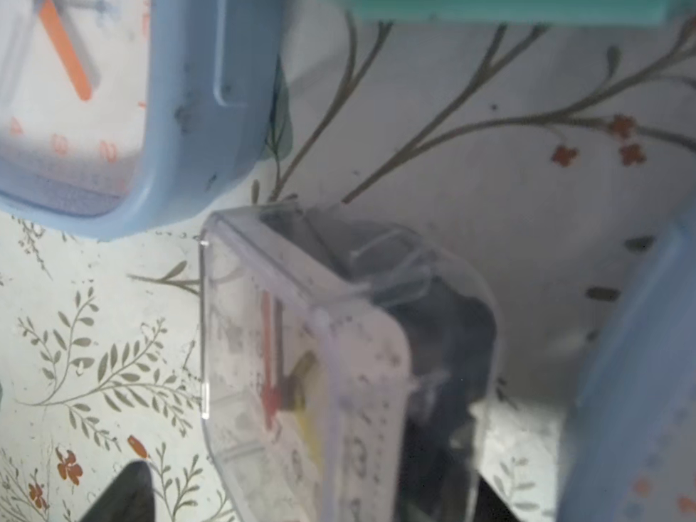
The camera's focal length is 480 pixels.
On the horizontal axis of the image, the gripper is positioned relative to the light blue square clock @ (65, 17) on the right.
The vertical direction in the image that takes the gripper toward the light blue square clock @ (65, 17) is up.
